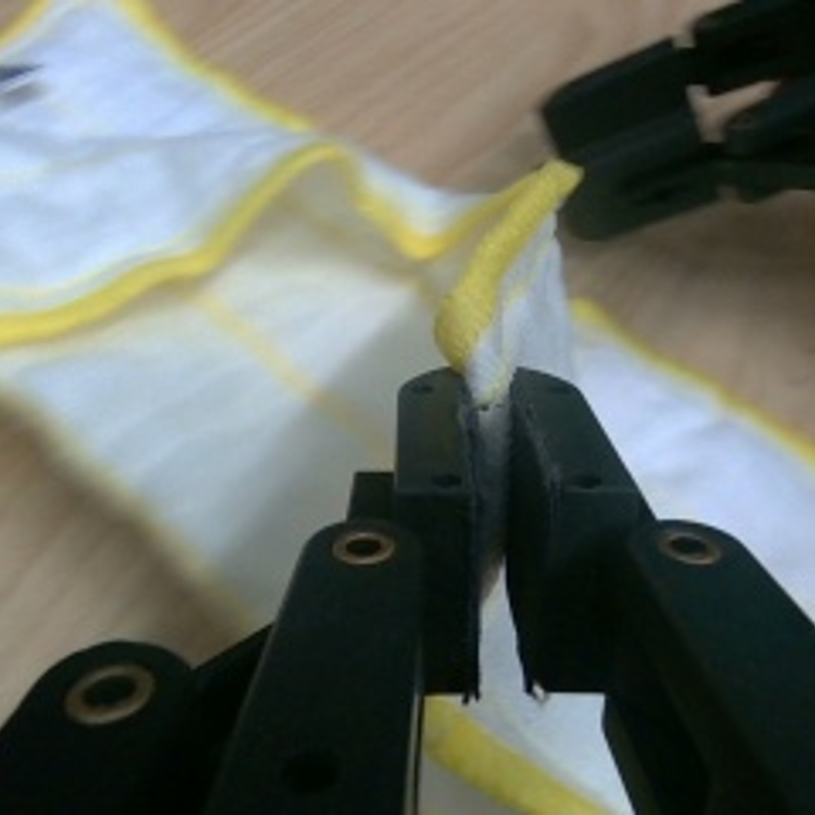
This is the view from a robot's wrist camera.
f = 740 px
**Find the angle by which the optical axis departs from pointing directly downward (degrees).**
about 34 degrees

